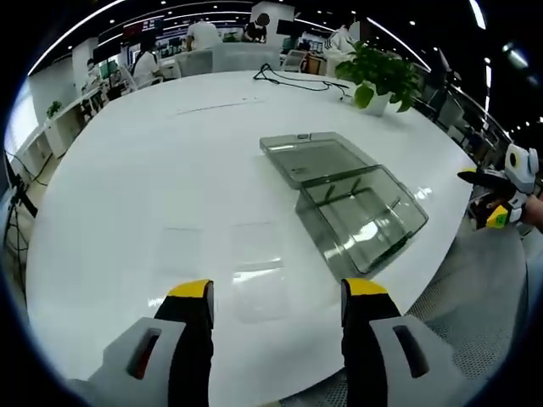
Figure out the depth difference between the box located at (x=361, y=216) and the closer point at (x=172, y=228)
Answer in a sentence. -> The box located at (x=361, y=216) is farther from the camera than the point at (x=172, y=228) by 4.5 centimeters.
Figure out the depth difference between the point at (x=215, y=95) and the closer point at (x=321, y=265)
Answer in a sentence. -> The point at (x=215, y=95) is farther from the camera than the point at (x=321, y=265) by 30.3 centimeters.
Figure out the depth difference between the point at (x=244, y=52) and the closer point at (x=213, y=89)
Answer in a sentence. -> The point at (x=244, y=52) is farther from the camera than the point at (x=213, y=89) by 27.1 centimeters.
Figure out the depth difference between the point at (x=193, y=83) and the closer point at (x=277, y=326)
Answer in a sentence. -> The point at (x=193, y=83) is farther from the camera than the point at (x=277, y=326) by 47.2 centimeters.
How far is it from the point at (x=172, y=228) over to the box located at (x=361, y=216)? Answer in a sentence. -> The straight-line distance between the point at (x=172, y=228) and the box located at (x=361, y=216) is 24.4 centimeters.
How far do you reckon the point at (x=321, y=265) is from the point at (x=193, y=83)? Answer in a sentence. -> In the real scene, the point at (x=321, y=265) and the point at (x=193, y=83) are separated by 85.0 centimeters, point to point.
